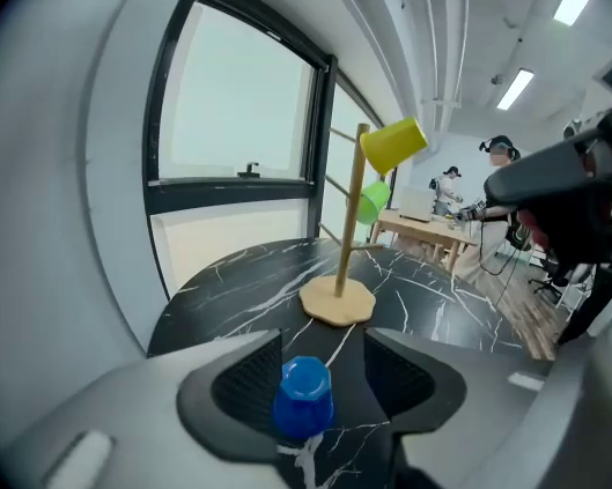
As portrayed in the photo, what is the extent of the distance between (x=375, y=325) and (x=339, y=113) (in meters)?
1.485

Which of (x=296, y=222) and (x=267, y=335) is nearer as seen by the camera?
(x=267, y=335)

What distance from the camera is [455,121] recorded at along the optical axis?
256.4cm

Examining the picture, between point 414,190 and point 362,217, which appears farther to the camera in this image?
point 414,190

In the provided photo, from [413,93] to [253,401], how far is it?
2.227m

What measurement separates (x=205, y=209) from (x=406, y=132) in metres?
0.712

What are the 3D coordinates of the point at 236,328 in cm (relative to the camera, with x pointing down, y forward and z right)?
(14.1, 27.1, -11.9)

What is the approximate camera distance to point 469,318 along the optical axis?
0.274m

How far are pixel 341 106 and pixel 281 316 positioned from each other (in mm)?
1538

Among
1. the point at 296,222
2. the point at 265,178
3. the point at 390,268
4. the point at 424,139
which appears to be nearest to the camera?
the point at 424,139

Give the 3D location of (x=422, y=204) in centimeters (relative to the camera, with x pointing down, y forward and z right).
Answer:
(-34.0, 122.6, 95.3)

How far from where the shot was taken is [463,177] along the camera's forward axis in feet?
9.239

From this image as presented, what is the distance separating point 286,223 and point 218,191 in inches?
19.74

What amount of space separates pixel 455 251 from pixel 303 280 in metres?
1.084

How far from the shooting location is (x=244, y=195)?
2.387ft

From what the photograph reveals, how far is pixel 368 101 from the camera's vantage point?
4.377 ft

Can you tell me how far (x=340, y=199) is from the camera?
1.547 meters

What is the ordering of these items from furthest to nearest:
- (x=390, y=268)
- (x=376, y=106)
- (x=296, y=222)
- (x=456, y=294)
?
(x=376, y=106)
(x=296, y=222)
(x=390, y=268)
(x=456, y=294)

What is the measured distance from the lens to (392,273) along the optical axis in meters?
0.469

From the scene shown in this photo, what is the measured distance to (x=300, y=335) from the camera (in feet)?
0.867

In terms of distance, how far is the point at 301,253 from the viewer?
1.886 ft

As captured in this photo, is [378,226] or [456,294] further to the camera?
[378,226]

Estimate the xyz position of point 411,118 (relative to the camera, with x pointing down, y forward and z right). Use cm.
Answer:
(-16.6, 17.3, 13.2)
